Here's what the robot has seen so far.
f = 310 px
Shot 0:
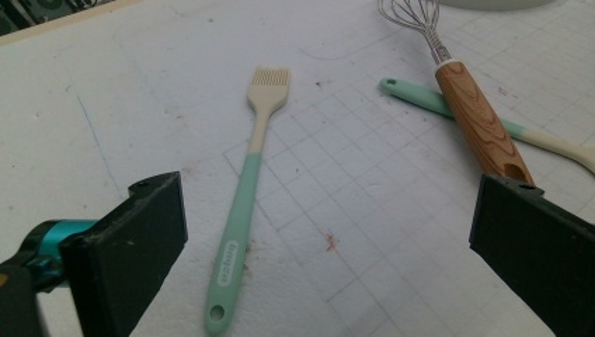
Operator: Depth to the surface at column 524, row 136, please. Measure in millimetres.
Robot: 207mm
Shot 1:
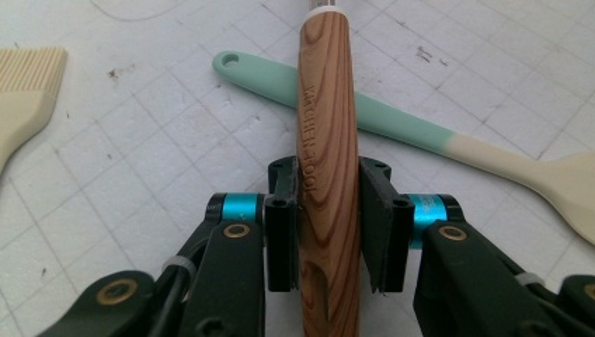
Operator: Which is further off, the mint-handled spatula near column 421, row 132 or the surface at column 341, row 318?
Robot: the mint-handled spatula near column 421, row 132
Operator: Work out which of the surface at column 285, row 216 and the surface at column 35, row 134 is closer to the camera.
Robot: the surface at column 285, row 216
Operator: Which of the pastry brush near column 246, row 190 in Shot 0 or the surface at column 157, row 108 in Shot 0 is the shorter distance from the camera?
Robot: the pastry brush near column 246, row 190 in Shot 0
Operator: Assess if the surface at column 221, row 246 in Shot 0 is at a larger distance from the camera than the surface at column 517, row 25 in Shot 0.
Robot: nope
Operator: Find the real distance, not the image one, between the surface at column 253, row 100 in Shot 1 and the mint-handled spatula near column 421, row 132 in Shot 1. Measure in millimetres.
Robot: 72mm
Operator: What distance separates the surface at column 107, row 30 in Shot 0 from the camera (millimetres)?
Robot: 318mm
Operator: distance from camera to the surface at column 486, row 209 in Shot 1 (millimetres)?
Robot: 112mm
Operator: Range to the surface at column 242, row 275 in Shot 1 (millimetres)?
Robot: 56mm
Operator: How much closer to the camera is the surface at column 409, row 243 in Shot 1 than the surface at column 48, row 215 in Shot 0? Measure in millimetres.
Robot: 117mm
